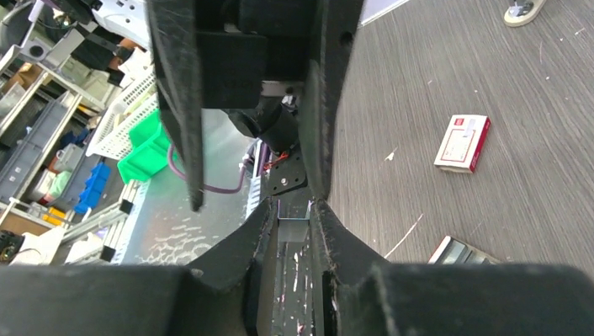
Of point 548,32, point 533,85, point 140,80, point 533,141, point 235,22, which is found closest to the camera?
point 235,22

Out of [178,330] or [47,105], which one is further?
[47,105]

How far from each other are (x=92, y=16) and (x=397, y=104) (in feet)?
1.404

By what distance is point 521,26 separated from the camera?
443 mm

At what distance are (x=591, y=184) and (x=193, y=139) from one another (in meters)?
0.334

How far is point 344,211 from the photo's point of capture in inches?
18.06

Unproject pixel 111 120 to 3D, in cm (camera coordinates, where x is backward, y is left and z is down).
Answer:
(-105.5, 53.9, -14.0)

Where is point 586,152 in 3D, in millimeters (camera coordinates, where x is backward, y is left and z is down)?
(-323, -263, -15)

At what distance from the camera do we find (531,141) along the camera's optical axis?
359 millimetres

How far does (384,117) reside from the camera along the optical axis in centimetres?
50.5

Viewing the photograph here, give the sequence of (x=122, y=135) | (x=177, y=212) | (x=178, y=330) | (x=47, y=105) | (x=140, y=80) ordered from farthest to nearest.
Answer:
(x=47, y=105) > (x=140, y=80) > (x=122, y=135) > (x=177, y=212) > (x=178, y=330)

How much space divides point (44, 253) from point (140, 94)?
494 millimetres

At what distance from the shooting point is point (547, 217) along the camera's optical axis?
1.035ft

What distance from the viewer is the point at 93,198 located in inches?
138.80

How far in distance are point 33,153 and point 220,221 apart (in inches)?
155.46

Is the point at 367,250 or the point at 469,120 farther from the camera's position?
the point at 469,120

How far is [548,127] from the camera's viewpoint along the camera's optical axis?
356mm

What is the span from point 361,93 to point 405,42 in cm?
10.7

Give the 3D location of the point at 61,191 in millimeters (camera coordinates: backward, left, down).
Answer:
(-3544, 2291, 229)

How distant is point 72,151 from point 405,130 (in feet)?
13.555

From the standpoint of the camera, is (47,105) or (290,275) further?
(47,105)

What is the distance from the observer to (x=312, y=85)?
0.183 m

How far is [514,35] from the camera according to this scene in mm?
442
